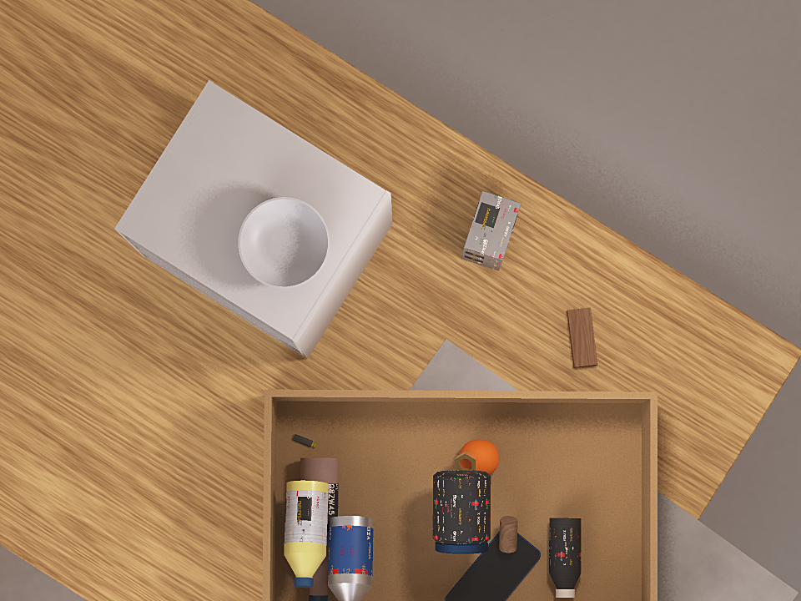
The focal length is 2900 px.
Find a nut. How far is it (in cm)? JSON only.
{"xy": [468, 457], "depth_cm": 450.8}
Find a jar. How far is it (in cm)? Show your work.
Pixel: (461, 511)
Opposite edges: (461, 470), (461, 553)
Size in pixels = 553 - 470 = 83 px
True size ≈ 12.8 cm
Depth = focal length · true size / size in pixels = 2900 · 12.8 / 83 = 447.2 cm
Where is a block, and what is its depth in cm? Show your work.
Pixel: (581, 337)
Opposite edges: (578, 308), (585, 366)
Size in pixels = √((585 - 578)² + (366 - 308)²) = 58 px
True size ≈ 9.1 cm
Depth = focal length · true size / size in pixels = 2900 · 9.1 / 58 = 455.0 cm
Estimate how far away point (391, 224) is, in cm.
461.4
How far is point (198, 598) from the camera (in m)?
4.578
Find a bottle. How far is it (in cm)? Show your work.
Pixel: (305, 528)
Opposite edges: (303, 587), (307, 481)
Size in pixels = √((307 - 303)² + (587 - 481)²) = 106 px
True size ≈ 16.2 cm
Depth = focal length · true size / size in pixels = 2900 · 16.2 / 106 = 443.2 cm
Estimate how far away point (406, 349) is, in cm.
460.5
